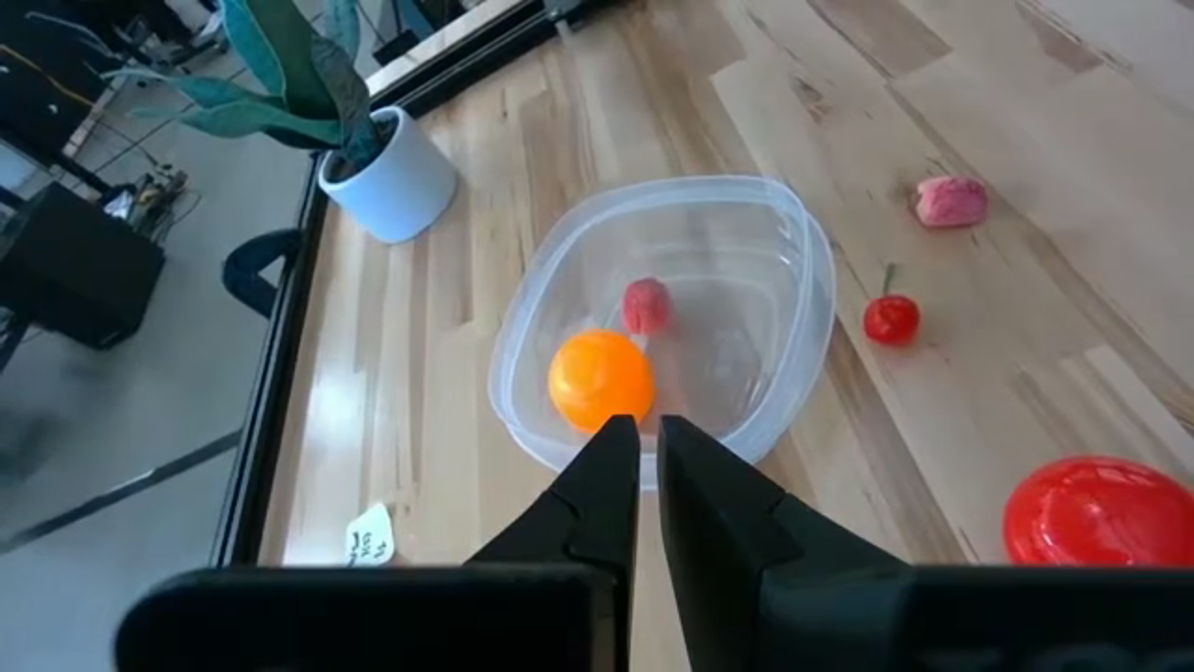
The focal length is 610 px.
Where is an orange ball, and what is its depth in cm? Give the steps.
Location: (599, 374)
Endpoints: (549, 391), (650, 367)
Span in pixels = sqrt((650 - 549)**2 + (391 - 367)**2) = 104 px
Real span ~ 5.2 cm
Distance from the camera = focal length * real span / span in pixels = 610 * 5.2 / 104 = 30.5 cm
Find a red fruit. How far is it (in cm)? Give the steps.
Location: (644, 299)
Endpoints: (624, 306), (670, 306)
Span in pixels = 670 - 624 = 46 px
Real span ~ 2.7 cm
Distance from the camera = focal length * real span / span in pixels = 610 * 2.7 / 46 = 35.8 cm
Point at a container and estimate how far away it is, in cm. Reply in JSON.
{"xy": [715, 234], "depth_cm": 36.5}
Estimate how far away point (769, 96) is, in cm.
40.9
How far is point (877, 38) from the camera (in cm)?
39.0
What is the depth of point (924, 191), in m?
0.302
